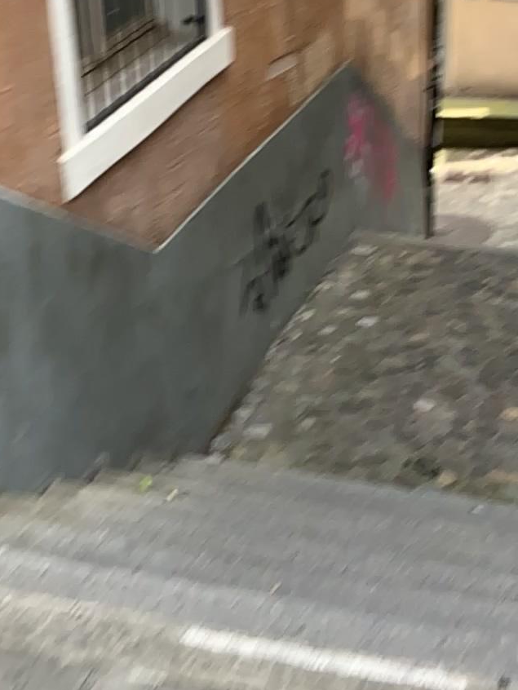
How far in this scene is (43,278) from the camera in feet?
12.4

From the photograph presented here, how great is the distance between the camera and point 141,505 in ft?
12.6

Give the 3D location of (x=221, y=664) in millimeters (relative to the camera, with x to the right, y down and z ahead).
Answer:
(-62, 544, 2335)

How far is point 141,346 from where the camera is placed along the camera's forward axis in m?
4.59

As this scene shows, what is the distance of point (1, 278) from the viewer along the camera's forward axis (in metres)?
3.51

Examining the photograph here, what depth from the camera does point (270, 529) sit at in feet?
12.1

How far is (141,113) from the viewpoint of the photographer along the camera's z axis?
436 cm

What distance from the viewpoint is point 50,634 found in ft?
7.89

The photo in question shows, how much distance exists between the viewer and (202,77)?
15.9ft

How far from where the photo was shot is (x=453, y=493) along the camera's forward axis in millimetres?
4772
